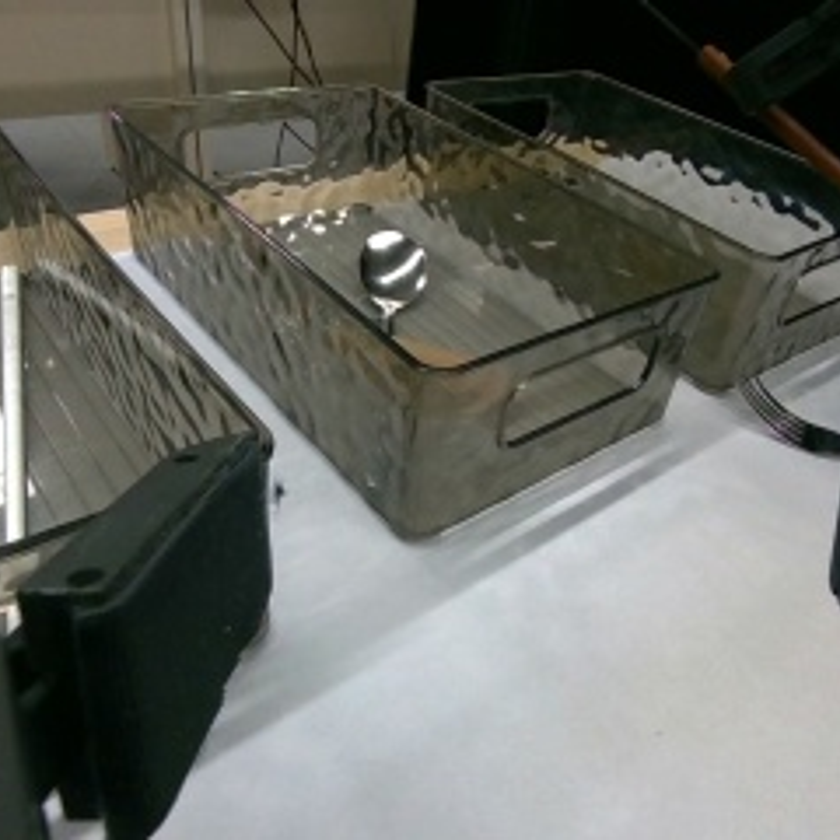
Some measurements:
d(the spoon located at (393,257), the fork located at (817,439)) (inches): 8.8
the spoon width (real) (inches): 1.3
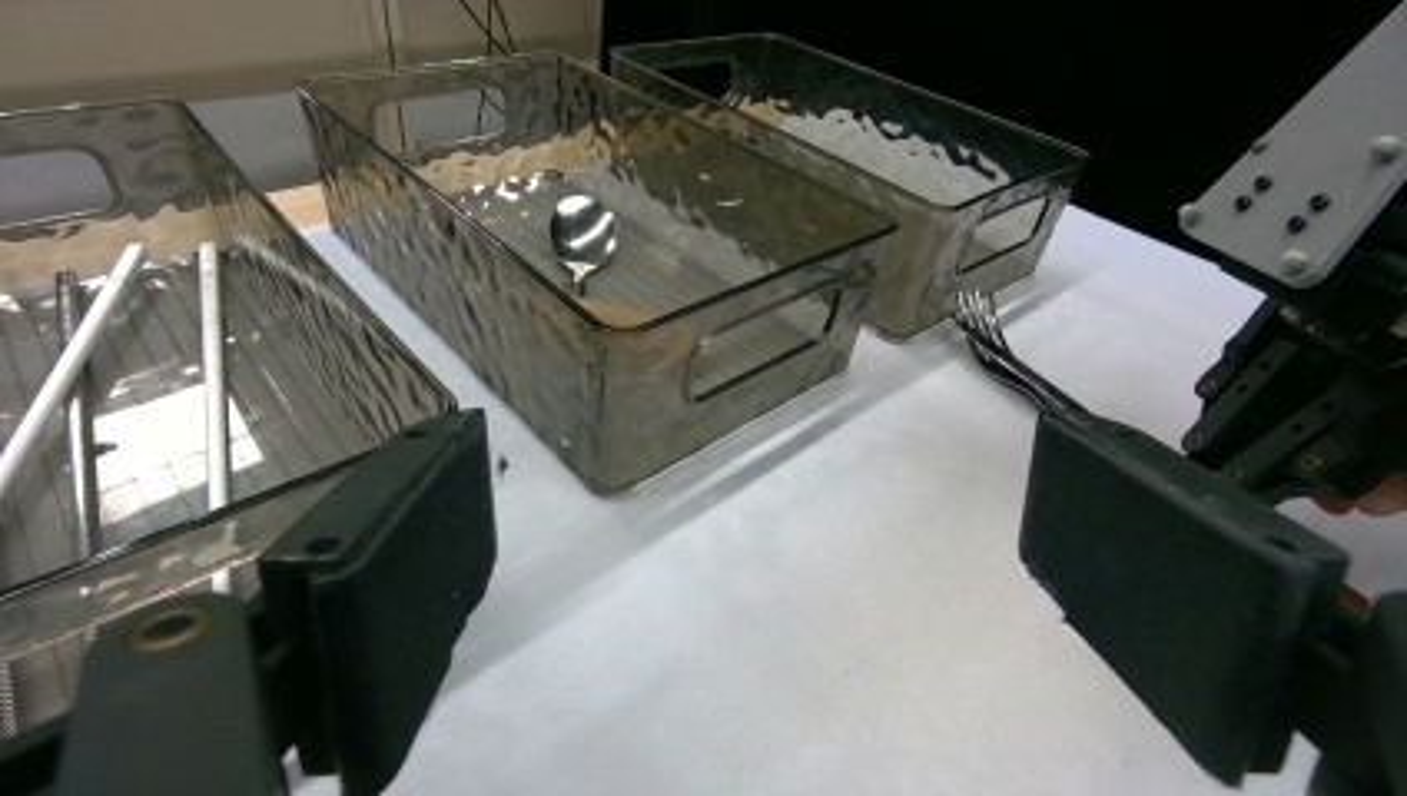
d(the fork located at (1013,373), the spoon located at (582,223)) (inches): 9.1
